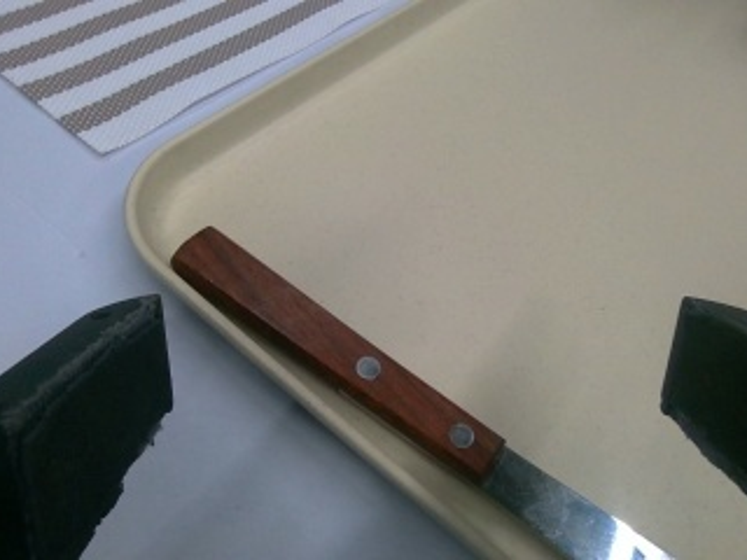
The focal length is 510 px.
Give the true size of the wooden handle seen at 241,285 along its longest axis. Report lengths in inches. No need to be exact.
4 inches.
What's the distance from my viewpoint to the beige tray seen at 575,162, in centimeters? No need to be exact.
20 centimeters.
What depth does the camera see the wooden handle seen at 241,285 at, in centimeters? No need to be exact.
14 centimeters.
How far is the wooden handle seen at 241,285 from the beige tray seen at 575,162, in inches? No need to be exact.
5 inches.
